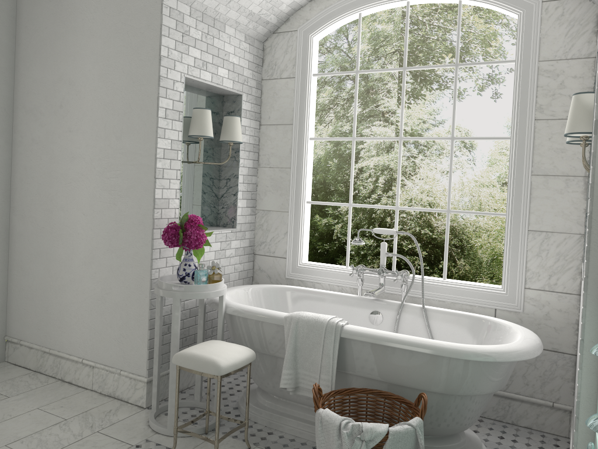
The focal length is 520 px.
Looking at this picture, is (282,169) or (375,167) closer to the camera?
(282,169)

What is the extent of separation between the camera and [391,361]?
281 centimetres

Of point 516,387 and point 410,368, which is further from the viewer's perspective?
point 516,387

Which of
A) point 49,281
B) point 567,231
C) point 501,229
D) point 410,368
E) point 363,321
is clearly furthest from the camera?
point 501,229

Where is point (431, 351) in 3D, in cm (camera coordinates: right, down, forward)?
(67, 76, 264)

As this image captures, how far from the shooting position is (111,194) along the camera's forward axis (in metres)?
3.60

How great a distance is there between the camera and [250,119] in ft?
14.2

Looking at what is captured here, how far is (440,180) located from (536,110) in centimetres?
543

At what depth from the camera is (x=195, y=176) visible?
404 cm

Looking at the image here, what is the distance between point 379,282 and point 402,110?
50.4 inches

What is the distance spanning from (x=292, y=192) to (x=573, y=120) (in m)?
2.27

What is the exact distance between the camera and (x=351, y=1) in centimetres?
404

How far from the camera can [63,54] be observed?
12.6 feet

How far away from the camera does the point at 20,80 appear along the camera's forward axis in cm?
409

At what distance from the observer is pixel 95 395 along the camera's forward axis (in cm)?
362

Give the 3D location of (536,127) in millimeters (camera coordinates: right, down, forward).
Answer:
(1566, -493, 3406)

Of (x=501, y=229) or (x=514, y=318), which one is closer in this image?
(x=514, y=318)

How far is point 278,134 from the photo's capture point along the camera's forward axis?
4357 millimetres

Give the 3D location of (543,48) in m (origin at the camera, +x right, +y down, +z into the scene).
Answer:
(1.60, -1.01, 3.39)

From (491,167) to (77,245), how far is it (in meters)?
6.66

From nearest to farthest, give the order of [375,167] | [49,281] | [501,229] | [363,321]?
[363,321] → [49,281] → [501,229] → [375,167]

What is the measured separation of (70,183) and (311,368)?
2.23 m

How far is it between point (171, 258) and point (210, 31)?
5.48 ft
